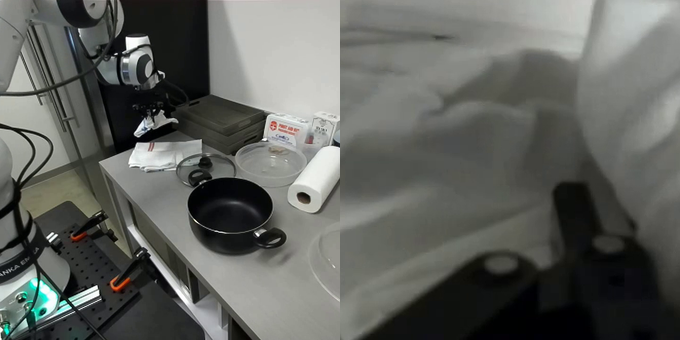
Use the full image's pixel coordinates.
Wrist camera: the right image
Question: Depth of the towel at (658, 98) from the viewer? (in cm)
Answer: 14.7 cm

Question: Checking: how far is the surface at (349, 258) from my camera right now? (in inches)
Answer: 7.1 in

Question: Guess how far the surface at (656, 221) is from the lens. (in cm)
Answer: 14.1 cm

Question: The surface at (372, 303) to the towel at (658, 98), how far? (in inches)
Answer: 3.3 in

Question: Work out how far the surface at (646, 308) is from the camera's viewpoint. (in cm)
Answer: 10.6 cm

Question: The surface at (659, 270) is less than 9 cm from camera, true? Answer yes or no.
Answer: No

